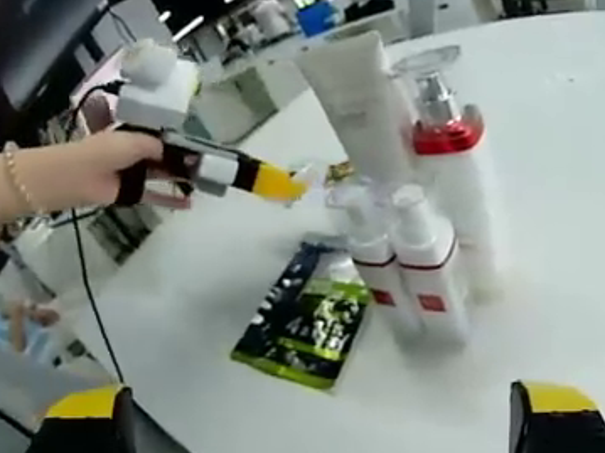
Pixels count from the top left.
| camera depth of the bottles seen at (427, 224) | 16.2 centimeters |
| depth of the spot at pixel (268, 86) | 302.1 centimeters |
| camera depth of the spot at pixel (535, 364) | 17.1 centimeters |
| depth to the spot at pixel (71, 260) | 144.9 centimeters |
